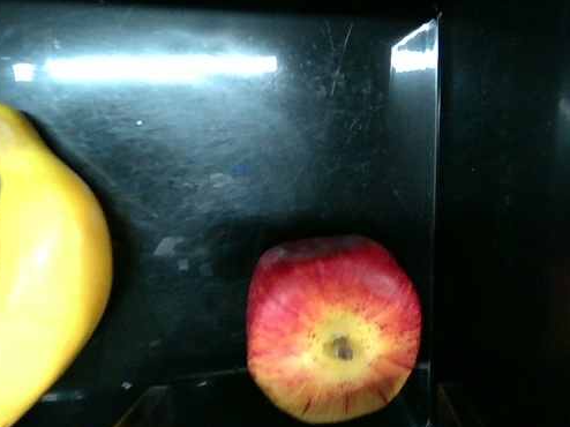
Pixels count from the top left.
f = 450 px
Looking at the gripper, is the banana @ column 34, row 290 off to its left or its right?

Left, as far as I can tell.

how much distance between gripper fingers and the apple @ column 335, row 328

3.0 centimeters from the fingertips.

